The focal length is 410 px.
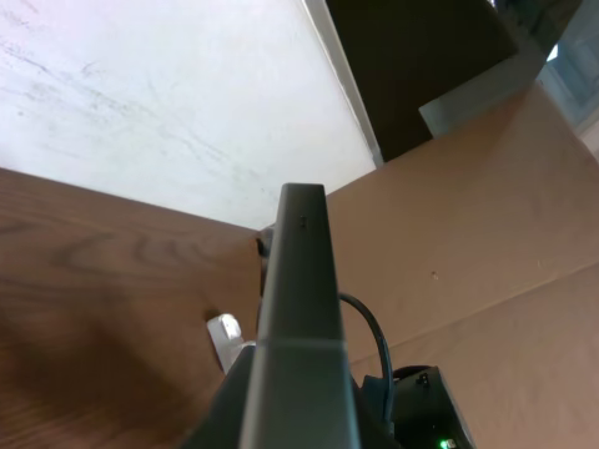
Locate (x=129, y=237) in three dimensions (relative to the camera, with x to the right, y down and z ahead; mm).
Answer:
(-245, 19, 576)

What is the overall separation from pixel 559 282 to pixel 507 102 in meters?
0.431

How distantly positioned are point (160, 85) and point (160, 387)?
0.356 metres

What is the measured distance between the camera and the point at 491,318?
907 mm

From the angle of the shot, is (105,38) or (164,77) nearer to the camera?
(105,38)

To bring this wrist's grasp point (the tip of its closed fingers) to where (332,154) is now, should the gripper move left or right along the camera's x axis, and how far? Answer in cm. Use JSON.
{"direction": "right", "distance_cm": 6.9}

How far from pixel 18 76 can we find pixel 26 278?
0.622 ft

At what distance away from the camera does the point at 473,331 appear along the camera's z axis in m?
0.916

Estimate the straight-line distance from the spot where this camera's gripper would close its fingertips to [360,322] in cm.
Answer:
94.7

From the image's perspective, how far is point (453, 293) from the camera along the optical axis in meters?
0.943

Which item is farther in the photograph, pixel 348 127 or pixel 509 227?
pixel 509 227

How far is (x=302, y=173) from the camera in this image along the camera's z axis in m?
0.859

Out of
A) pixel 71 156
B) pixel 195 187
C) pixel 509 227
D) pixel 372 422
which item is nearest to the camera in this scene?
pixel 372 422

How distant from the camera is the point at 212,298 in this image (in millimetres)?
726

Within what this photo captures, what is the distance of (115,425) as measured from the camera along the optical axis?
408mm

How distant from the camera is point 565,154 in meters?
0.905

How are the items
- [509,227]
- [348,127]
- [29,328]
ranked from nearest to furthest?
[29,328] < [348,127] < [509,227]

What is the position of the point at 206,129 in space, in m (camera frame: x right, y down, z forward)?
(-0.123, -0.126, 0.533)

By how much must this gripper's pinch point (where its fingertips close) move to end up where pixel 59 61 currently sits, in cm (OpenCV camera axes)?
(-20.0, -17.1, 24.0)

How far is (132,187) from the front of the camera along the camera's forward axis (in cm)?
59.3

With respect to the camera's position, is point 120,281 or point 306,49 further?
point 120,281

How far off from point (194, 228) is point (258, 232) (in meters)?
0.366

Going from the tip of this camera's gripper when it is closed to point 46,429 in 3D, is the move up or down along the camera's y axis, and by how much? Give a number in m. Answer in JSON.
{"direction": "down", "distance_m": 0.143}

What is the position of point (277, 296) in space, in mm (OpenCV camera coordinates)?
(-4, 14, 80)

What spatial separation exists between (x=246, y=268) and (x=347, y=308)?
28.0 cm

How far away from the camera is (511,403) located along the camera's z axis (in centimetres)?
86.4

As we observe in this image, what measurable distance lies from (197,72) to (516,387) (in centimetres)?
88.3
